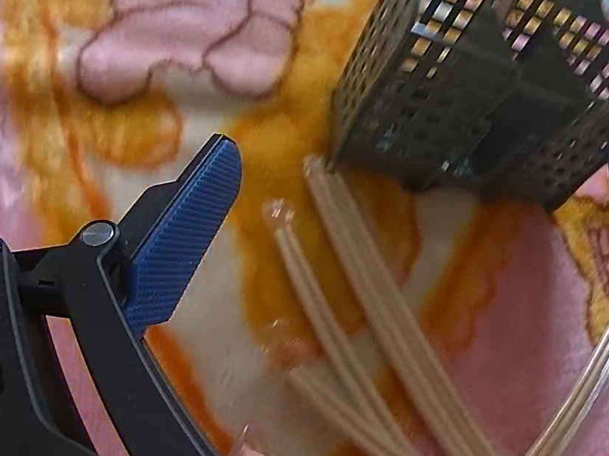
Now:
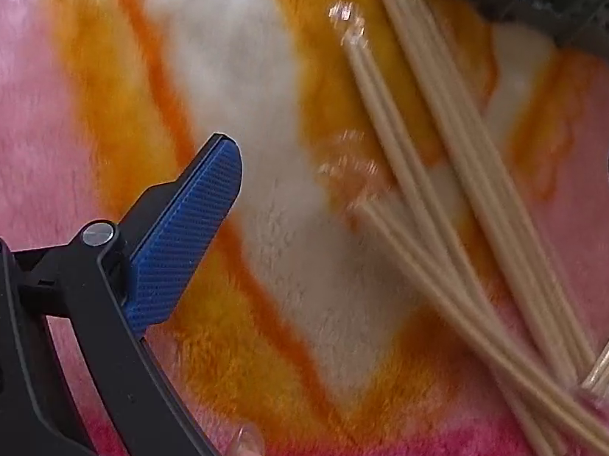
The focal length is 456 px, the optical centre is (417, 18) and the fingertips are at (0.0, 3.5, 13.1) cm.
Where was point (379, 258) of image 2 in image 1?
[308, 410]
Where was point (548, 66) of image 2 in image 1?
[471, 226]
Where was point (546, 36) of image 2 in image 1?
[472, 195]
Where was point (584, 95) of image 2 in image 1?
[508, 245]
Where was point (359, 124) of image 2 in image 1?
[288, 309]
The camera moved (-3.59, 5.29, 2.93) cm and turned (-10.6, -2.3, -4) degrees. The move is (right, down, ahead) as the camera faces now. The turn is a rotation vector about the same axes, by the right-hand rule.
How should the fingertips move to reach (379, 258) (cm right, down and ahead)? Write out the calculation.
Match in image 1: (308, 410)
Lens distortion: too large to triangulate
Depth: about 13.2 cm
Right of the camera: about -1.2 cm
Down from the camera: about 7.8 cm
Offset = (right, down, depth) - fingertips = (-1.2, 7.8, 13.2) - (0.0, 3.5, 13.1) = (-1.2, 4.3, 0.1) cm
Is that point where the fingertips would close? no
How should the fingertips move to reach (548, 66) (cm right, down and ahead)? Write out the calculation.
Match in image 1: (471, 226)
Lens distortion: large, but it has little effect on this depth
Without the rotation = (471, 226) rotated by (10.6, 2.3, 4) degrees = (475, 135)
Disparity in x = 475 - 548 = -73 px
Pixels from centre = 475 - 417 = 58 px
Depth = (focal length * move right - pixels from centre * move ahead) / disparity = (456 * (-3.59) - 58 * 2.93) / (-73) = (-1637.04 - 169.94) / (-73) = -1806.98 / (-73) = 24.8 cm
Right of the camera: about 7.4 cm
Down from the camera: about 2.7 cm
Offset = (right, down, depth) - fingertips = (7.4, 2.7, 24.8) - (0.0, 3.5, 13.1) = (7.4, -0.8, 11.7) cm
Is that point where the fingertips would close? no
